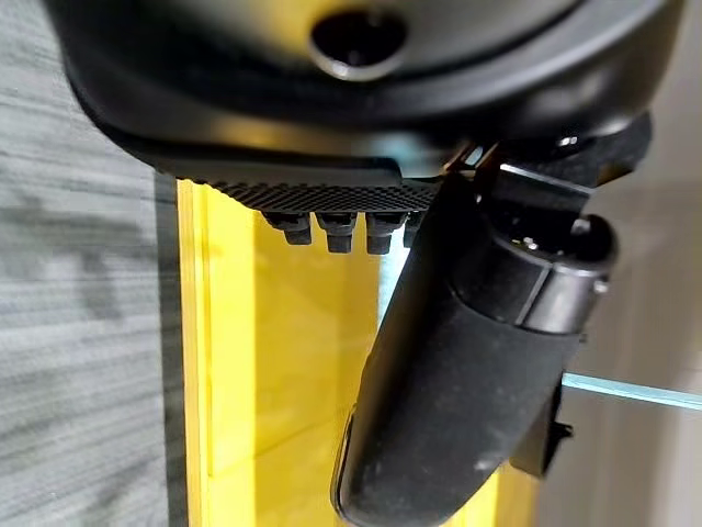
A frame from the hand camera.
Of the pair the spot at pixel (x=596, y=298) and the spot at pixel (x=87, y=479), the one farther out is the spot at pixel (x=87, y=479).
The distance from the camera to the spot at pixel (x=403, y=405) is 2.8 inches.
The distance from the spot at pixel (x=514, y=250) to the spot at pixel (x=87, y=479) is 29.1 inches.
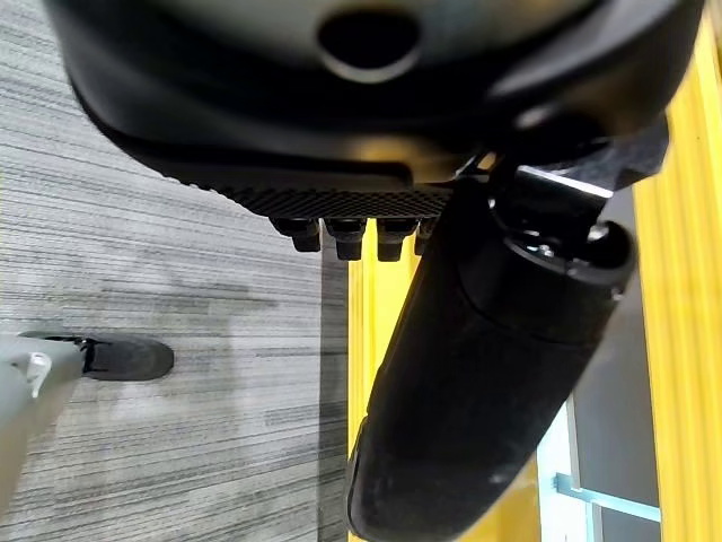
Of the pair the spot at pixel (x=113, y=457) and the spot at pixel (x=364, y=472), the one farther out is the spot at pixel (x=113, y=457).
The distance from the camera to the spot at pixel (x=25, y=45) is 18.8 inches.
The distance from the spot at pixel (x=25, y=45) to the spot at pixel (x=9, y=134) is 5.6 inches.
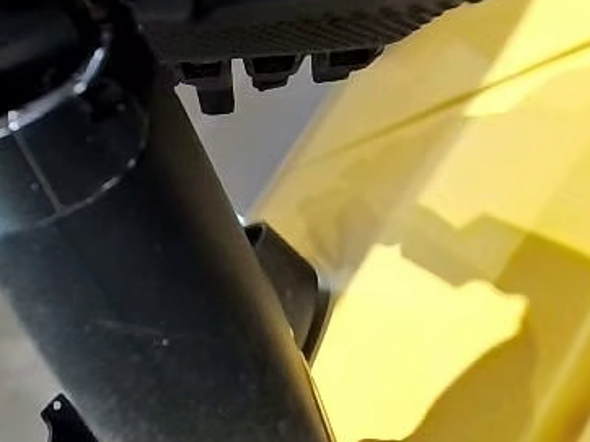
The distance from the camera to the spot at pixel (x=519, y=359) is 4.7 inches.
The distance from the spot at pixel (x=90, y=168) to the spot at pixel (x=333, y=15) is 1.4 inches.
